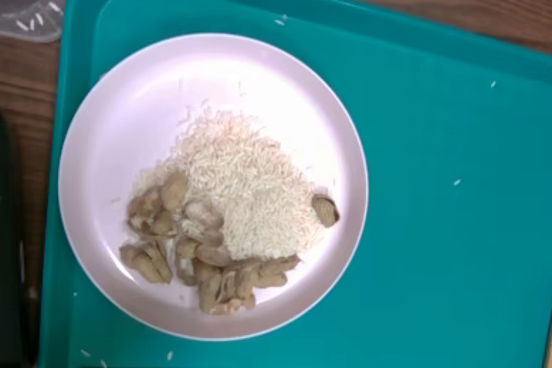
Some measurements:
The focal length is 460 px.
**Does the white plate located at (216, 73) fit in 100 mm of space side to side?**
No

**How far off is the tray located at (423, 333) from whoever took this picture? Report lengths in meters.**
0.360 m, roughly.

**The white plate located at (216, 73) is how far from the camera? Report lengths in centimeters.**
I'd say 28.2 cm.

